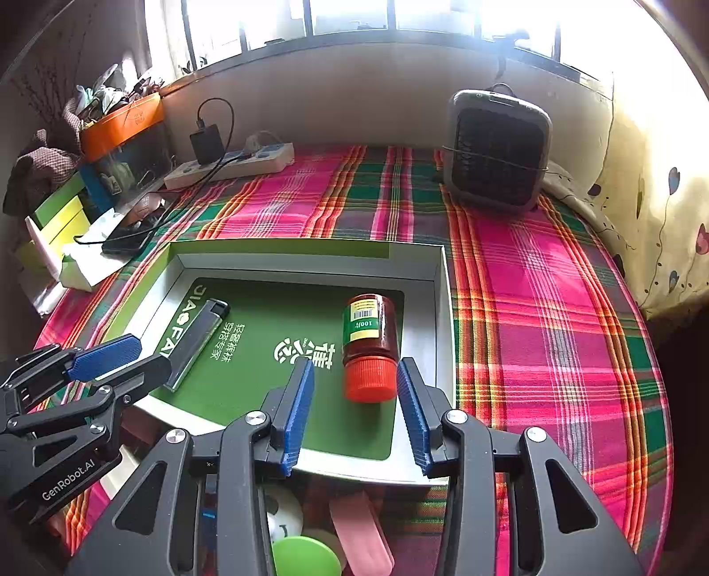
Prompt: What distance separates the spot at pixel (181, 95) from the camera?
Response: 0.393 meters

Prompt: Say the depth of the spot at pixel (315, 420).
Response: 0.142 meters

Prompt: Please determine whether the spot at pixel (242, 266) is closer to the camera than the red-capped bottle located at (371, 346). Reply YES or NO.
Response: NO

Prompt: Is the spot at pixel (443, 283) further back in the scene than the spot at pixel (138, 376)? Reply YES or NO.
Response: YES

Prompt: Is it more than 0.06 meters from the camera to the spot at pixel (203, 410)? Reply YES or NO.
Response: YES

